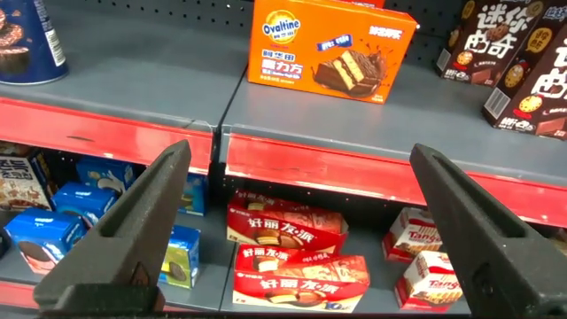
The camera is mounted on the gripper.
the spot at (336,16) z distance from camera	12 inches
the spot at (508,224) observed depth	3 inches
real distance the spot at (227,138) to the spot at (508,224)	9 inches
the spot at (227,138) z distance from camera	11 inches
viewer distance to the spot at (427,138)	13 inches
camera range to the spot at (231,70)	16 inches
